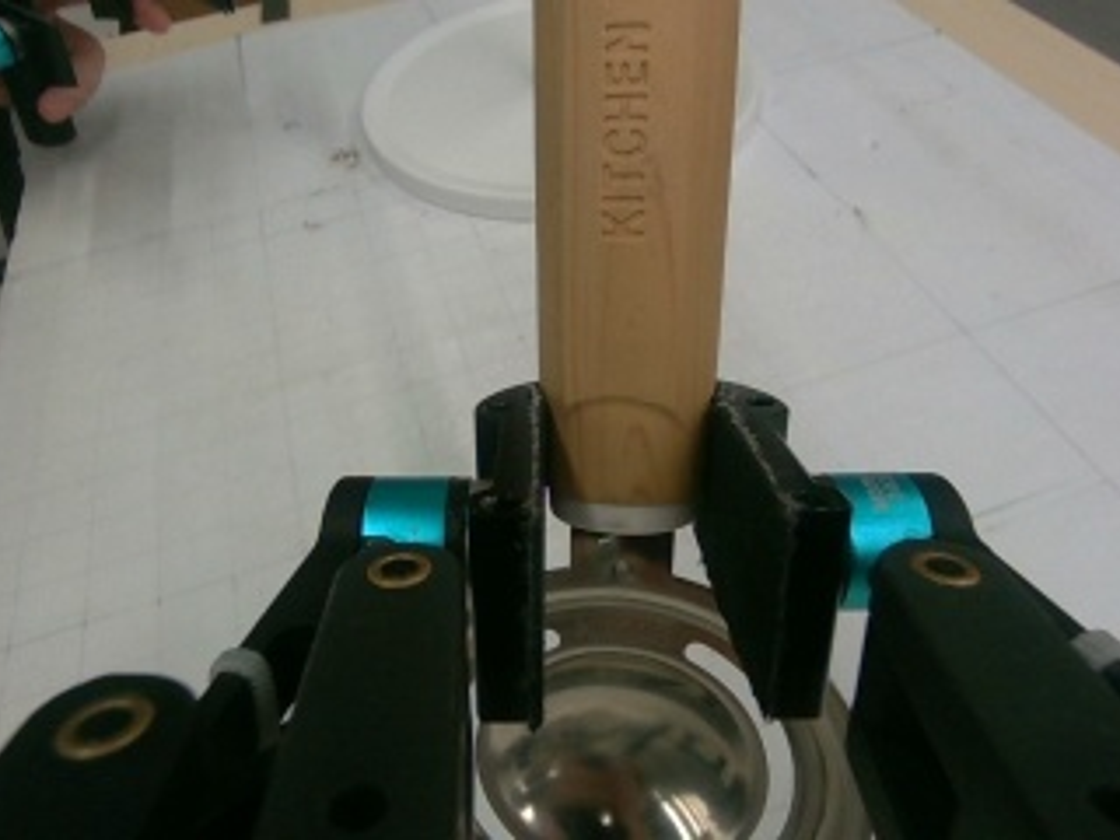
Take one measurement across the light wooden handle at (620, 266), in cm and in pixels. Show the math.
Actual size ≈ 2.4 cm
Edge pixels: (540, 266), (722, 266)
Apparent size = 722 − 540 = 182 px
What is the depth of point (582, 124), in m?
0.092
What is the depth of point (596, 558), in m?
0.109
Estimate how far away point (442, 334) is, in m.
0.305
